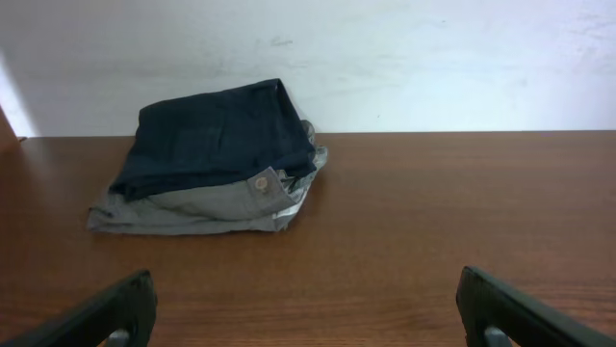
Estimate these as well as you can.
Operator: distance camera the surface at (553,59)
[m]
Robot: ~0.554 m
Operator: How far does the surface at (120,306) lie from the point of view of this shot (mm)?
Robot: ~77 mm
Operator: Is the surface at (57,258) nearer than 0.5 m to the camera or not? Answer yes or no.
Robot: yes
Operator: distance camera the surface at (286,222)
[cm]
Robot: ~36.4 cm
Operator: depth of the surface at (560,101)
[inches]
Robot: ~23.4 in
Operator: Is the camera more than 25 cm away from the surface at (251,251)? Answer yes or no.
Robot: yes
